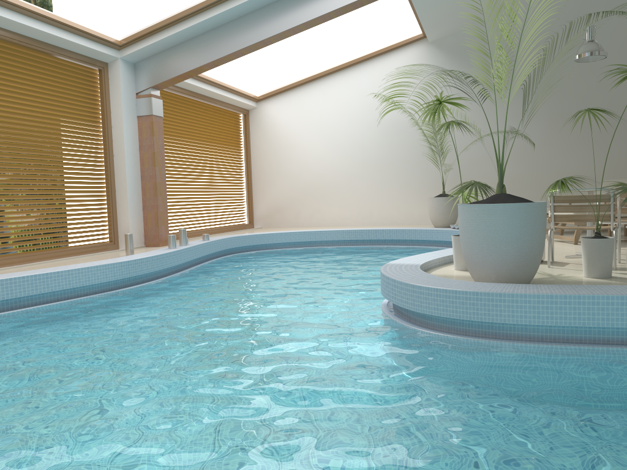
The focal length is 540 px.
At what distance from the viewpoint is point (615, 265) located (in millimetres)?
4831

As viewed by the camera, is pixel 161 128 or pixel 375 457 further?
pixel 161 128

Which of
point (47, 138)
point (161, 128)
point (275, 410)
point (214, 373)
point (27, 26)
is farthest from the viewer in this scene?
point (161, 128)

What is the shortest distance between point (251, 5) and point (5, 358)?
20.6 ft

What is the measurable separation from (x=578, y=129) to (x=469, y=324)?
30.8ft

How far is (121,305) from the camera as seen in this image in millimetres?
5356

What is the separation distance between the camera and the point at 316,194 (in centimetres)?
1340

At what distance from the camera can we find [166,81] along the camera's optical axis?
29.0ft

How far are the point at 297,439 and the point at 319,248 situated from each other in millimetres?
8406

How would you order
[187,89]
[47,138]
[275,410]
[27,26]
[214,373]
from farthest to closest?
[187,89] → [47,138] → [27,26] → [214,373] → [275,410]

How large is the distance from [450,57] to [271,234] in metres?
5.79

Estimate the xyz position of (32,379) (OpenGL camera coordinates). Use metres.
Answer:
(-1.63, -0.84, -3.15)

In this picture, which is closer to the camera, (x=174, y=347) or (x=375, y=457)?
(x=375, y=457)

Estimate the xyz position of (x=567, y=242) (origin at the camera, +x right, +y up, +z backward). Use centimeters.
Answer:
(345, -10, -739)

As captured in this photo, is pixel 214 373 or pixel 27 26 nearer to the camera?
pixel 214 373

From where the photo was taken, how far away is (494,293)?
3561 millimetres

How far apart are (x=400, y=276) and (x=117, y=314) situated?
2.58m

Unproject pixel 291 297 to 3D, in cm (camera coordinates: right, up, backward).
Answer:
(-23, -63, -549)

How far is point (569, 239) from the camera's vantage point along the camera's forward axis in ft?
23.7

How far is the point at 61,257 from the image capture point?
772 centimetres

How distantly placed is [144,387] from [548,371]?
2209 mm

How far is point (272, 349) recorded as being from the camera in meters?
3.61

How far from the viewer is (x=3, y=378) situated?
319cm
